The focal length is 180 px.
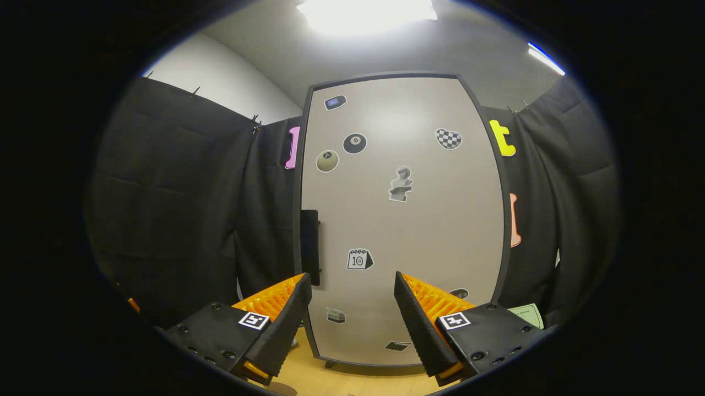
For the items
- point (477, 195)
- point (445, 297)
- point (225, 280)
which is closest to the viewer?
point (445, 297)

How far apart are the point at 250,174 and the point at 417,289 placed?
1.071 meters

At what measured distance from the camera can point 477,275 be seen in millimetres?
212

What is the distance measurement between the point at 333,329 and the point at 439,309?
1.030 feet

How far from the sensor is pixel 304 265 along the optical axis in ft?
0.861

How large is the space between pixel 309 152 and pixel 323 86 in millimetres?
226

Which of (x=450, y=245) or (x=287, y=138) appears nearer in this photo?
(x=450, y=245)

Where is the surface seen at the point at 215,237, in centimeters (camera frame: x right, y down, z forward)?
(-84.3, 24.5, 81.6)

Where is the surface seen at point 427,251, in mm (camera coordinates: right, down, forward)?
(115, 87, 246)

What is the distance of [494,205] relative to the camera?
0.215 m

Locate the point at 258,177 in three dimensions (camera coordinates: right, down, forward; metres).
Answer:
(-0.552, -0.164, 0.912)

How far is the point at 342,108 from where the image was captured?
0.325 metres

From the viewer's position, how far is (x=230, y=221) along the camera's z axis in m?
0.855

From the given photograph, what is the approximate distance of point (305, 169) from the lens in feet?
1.072

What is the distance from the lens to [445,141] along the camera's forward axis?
253 millimetres

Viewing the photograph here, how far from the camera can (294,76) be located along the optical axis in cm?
161.1

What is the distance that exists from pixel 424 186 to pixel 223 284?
3.986ft

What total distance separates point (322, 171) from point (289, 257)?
26.22 inches

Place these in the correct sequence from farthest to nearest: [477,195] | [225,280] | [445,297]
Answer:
[225,280]
[477,195]
[445,297]

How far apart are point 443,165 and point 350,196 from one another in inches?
6.53

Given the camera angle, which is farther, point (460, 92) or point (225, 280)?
point (225, 280)

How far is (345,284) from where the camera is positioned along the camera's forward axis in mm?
279

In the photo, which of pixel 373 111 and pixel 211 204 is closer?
pixel 373 111
